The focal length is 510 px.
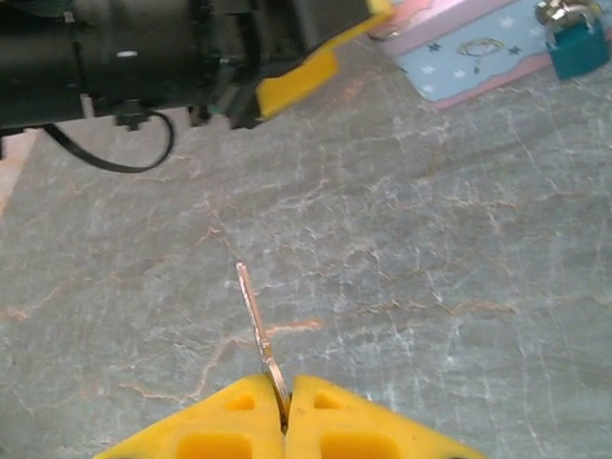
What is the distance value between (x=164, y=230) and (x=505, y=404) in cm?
30.2

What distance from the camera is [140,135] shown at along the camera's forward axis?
0.52 meters

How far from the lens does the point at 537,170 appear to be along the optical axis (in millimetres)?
261

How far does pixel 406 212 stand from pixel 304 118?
4.94 inches

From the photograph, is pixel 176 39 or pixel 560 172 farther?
pixel 560 172

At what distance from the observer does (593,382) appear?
0.708 ft

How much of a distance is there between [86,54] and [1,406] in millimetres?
428

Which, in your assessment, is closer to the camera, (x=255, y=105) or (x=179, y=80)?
(x=179, y=80)

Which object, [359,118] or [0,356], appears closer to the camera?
[359,118]

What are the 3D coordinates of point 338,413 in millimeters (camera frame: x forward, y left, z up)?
(77, -5, -28)

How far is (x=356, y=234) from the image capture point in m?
0.31

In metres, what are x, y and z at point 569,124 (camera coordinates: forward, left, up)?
(0.260, -0.135, 0.054)

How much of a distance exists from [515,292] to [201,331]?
0.706ft

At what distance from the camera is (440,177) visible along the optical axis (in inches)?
11.54

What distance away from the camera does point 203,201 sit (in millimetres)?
417

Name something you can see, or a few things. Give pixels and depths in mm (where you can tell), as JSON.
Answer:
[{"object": "small teal padlock", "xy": [576, 43], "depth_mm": 247}, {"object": "thin silvery key", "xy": [258, 327]}]

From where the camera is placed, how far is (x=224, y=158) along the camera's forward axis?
0.42 meters

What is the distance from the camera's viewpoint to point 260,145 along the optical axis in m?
0.40
